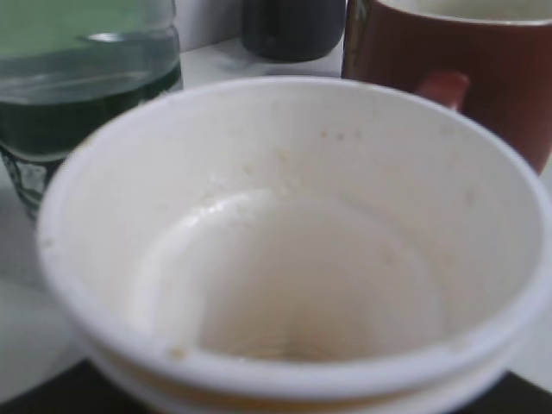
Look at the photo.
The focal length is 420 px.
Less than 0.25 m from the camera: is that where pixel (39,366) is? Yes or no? Yes
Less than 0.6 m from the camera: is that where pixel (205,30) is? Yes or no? Yes
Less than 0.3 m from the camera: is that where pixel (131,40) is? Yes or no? Yes
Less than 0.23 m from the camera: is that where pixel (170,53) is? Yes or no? Yes
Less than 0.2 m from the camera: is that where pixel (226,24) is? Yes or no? No
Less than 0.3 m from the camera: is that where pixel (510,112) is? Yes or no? Yes
